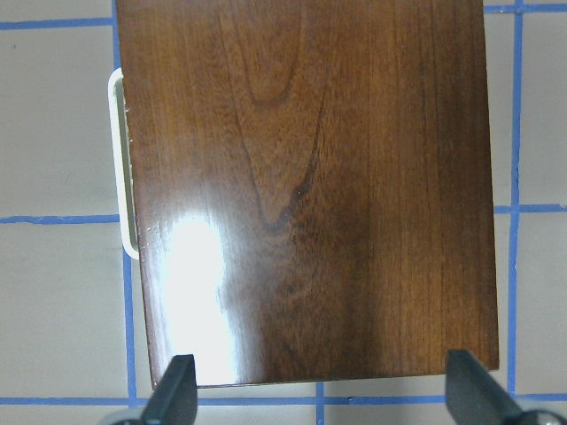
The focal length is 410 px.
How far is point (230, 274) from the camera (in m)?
0.302
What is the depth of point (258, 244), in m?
0.301
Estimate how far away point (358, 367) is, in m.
0.305
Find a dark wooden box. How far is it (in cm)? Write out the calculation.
Pixel: (310, 195)
Edges: (134, 194), (491, 177)
Size in the image = sqrt((491 - 134)^2 + (194 - 177)^2) = 357 px
True size: about 25.7 cm
Depth = focal length * true size / size in the image = 410 * 25.7 / 357 = 29.5 cm
